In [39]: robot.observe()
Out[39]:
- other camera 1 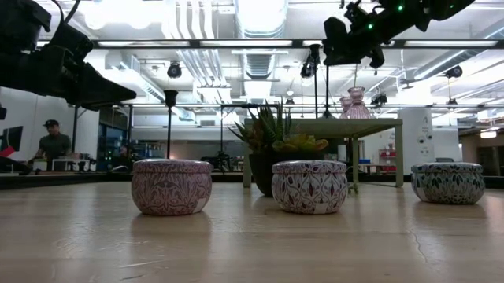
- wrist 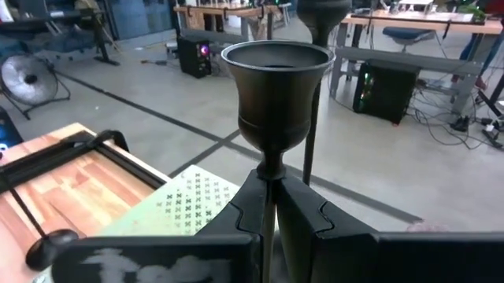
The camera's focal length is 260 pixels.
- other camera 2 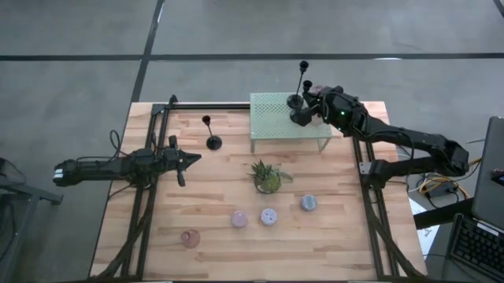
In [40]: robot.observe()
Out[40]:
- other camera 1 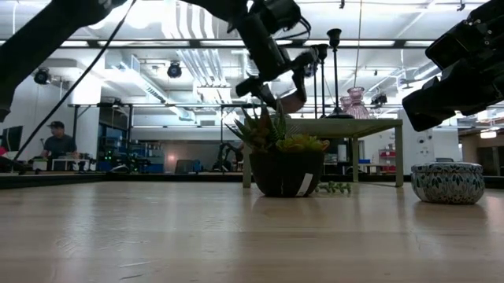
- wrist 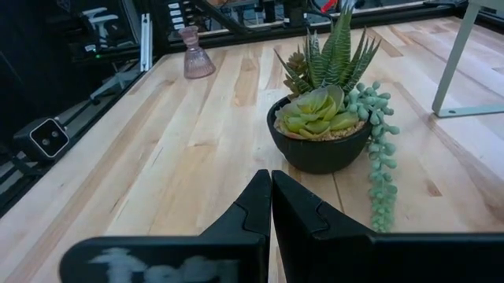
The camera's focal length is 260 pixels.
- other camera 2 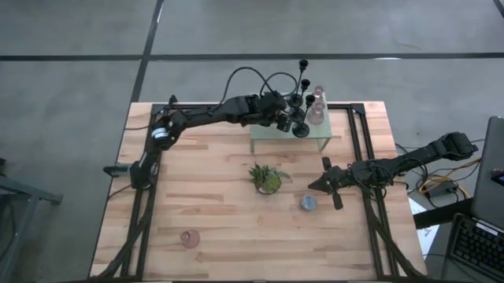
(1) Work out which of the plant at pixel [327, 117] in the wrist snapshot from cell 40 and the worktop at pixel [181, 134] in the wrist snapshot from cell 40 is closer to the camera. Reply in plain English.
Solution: The plant is closer.
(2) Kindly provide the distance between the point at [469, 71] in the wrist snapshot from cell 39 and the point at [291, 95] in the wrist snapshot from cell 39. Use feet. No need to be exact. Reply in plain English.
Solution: Approximately 8 feet.
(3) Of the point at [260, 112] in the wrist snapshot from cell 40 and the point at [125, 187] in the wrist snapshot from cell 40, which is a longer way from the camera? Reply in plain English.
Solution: That's the point at [260, 112] in the wrist snapshot from cell 40.
